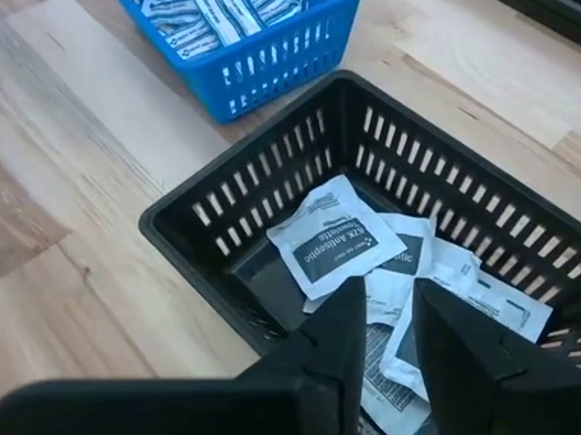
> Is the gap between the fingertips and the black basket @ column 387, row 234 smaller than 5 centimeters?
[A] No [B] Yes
A
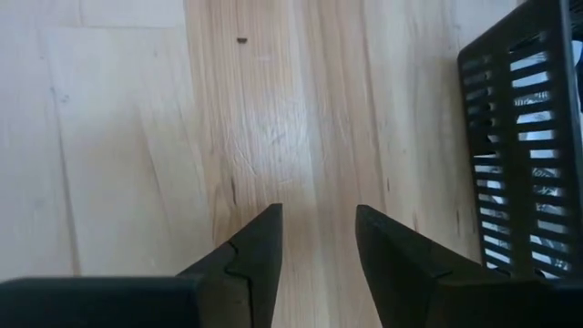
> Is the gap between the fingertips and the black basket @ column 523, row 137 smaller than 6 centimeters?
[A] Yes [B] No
B
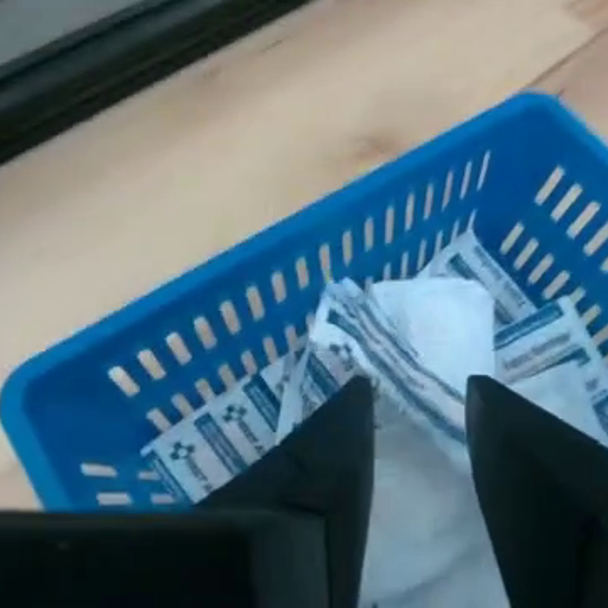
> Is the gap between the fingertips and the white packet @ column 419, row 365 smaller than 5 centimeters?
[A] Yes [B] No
A
